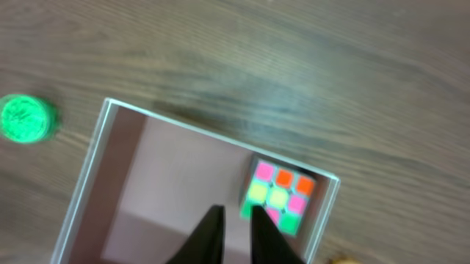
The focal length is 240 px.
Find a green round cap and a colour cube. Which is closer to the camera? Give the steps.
Green round cap: pixel (28, 119), depth ≈ 25.2 cm
Colour cube: pixel (280, 190), depth ≈ 22.0 cm
Compare the depths: 22.0 < 25.2
Answer: colour cube
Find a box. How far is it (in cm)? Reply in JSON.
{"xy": [165, 169], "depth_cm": 27.7}
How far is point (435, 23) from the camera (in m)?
0.27
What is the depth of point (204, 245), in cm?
6.2
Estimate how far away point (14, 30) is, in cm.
27.3
